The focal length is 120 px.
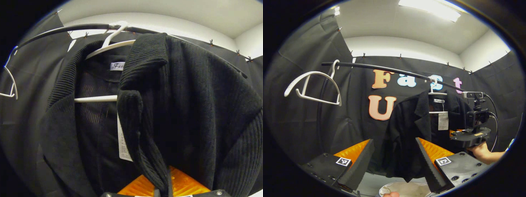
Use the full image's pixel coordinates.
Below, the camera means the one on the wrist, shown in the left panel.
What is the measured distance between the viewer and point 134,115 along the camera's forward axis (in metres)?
0.09

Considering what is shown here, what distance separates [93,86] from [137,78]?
122 millimetres

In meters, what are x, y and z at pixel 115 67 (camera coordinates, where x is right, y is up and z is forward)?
(-0.029, 0.061, 0.191)

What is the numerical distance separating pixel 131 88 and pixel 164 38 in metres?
0.08

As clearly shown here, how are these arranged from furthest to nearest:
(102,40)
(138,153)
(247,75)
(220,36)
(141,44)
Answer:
(220,36) → (247,75) → (102,40) → (141,44) → (138,153)

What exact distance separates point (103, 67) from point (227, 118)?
0.683ft

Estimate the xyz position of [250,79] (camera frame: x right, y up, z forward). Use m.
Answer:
(1.222, 0.310, 0.695)

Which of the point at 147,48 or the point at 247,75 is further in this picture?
the point at 247,75

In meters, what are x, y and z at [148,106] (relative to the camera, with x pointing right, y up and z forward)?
(0.015, -0.008, 0.100)

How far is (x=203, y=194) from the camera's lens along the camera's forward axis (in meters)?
0.04

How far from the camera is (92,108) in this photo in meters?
0.18

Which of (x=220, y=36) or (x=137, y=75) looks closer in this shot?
(x=137, y=75)

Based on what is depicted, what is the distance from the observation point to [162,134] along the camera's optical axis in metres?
0.11

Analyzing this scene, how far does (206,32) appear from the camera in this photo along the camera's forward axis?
52.15 inches

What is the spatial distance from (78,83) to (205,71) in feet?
0.64

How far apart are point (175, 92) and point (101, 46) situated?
0.596 feet

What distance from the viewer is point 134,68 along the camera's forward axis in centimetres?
9.7

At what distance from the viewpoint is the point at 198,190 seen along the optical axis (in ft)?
0.16

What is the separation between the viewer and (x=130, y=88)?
9.7 cm

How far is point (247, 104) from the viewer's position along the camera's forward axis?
0.208 feet

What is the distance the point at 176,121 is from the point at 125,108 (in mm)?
52

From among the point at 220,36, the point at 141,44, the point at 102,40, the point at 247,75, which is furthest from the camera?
the point at 220,36

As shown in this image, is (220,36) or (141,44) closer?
(141,44)
